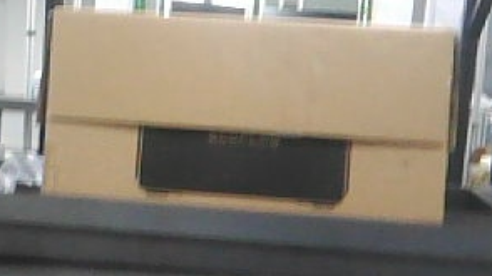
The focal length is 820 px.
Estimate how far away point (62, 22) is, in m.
0.949
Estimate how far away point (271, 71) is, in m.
0.906
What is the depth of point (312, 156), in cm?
93.5
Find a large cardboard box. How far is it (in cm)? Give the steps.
Position in the image: (186, 111)
Edge pixels: (242, 208), (254, 21)
Size in the image = sqrt((254 - 242)**2 + (208 - 21)**2) = 187 px
Physical size ~ 21.4 cm
Depth = focal length * physical size / size in the image = 820 * 21.4 / 187 = 93.8 cm
